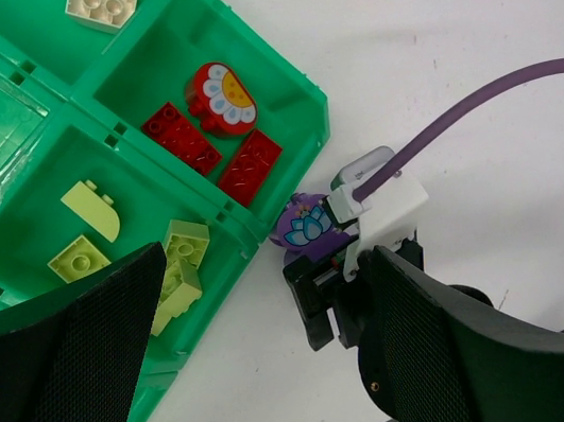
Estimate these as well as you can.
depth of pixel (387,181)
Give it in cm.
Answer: 24.3 cm.
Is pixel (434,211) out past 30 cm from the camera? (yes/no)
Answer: Yes.
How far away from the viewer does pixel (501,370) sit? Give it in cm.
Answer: 6.2 cm.
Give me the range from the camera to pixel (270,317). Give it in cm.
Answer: 39.8 cm.
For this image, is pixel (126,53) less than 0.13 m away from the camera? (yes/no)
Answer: No.
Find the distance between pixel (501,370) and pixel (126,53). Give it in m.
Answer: 0.275 m.
